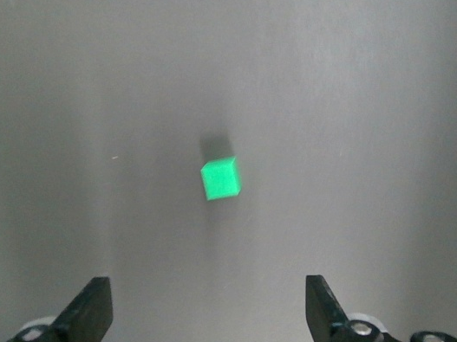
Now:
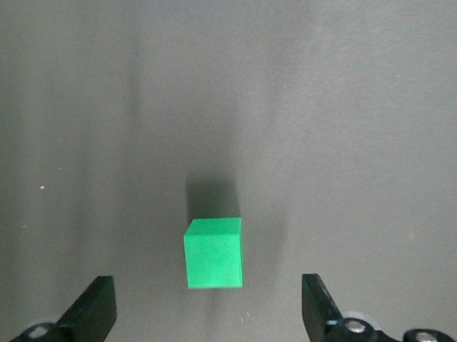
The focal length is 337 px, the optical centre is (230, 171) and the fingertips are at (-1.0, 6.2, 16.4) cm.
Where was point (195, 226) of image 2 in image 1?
[208, 164]
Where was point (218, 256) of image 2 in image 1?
[224, 179]
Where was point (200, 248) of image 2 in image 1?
[213, 176]
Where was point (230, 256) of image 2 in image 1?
[232, 178]
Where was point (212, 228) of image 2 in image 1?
[219, 164]
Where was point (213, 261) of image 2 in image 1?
[222, 182]
